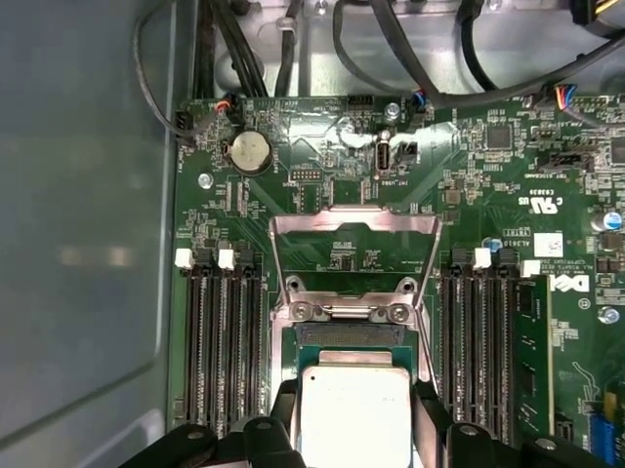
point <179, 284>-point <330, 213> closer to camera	point <330, 213>
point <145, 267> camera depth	7 inches
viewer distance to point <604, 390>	7 inches
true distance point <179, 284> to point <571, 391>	8 inches
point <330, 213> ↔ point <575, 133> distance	5 inches
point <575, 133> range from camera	7 inches
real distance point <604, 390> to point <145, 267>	9 inches
